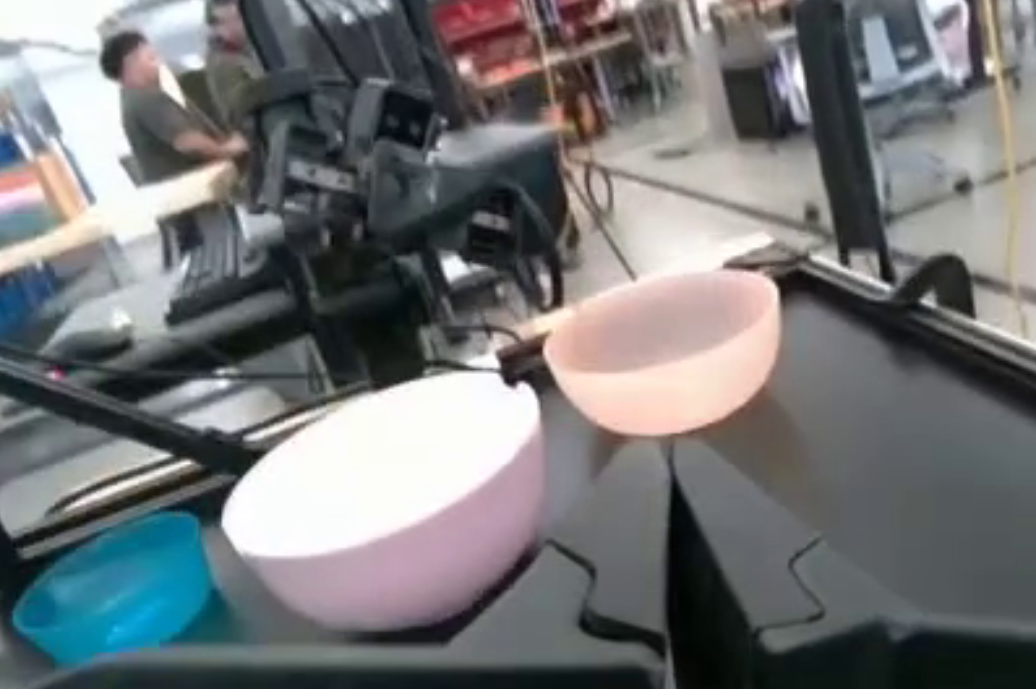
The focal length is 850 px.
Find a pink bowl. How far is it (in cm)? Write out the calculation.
Position in the image: (356, 549)
Edge pixels: (268, 586), (538, 429)
Size in pixels = √((538 - 268)² + (586 - 429)²) = 312 px
Real size ≈ 15.5 cm
Distance from the camera = focal length × real size / size in pixels = 850 × 15.5 / 312 = 42.2 cm
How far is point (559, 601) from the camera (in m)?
0.07
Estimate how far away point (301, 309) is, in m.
1.01
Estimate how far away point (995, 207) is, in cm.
296.2
